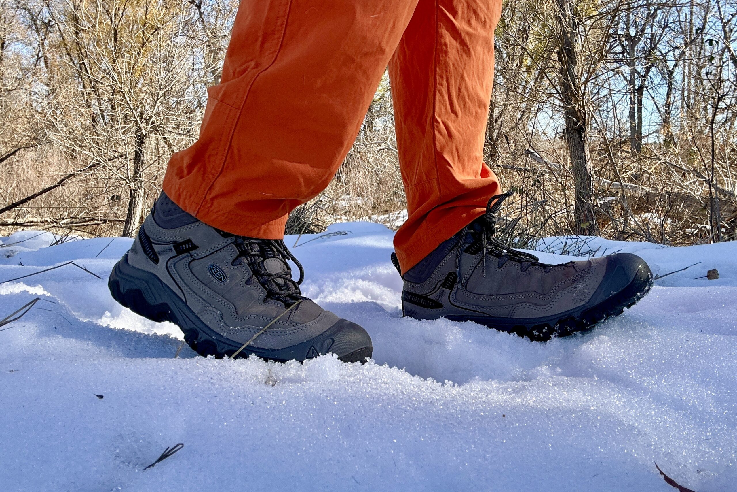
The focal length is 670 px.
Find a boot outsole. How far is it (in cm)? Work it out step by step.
Pixel: (203, 335)
Endpoints: (110, 291), (364, 362)
Apparent size = sqrt((364 - 110)**2 + (362 - 291)**2) = 264 px
True size ~ 29.1 cm
Distance from the camera = focal length * true size / apparent size = 670 * 29.1 / 264 = 73.9 cm
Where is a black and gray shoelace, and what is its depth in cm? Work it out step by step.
Pixel: (495, 243)
Endpoints: (482, 215), (522, 271)
Apparent size = sqrt((522 - 482)**2 + (271 - 215)**2) = 69 px
True size ~ 8.8 cm
Distance from the camera = focal length * true size / apparent size = 670 * 8.8 / 69 = 85.4 cm
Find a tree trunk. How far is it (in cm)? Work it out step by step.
Pixel: (136, 189)
Endpoints: (131, 237), (141, 131)
Apparent size = sqrt((141 - 131)**2 + (237 - 131)**2) = 106 px
True size ~ 77.5 cm
Distance from the camera = focal length * true size / apparent size = 670 * 77.5 / 106 = 489.9 cm
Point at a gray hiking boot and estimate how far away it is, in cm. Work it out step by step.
Pixel: (227, 293)
Endpoints: (129, 251), (370, 355)
Apparent size = sqrt((370 - 129)**2 + (355 - 251)**2) = 262 px
True size ~ 28.7 cm
Distance from the camera = focal length * true size / apparent size = 670 * 28.7 / 262 = 73.4 cm
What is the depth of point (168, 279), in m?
0.741
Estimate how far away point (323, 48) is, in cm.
64.9
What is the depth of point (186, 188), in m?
0.724
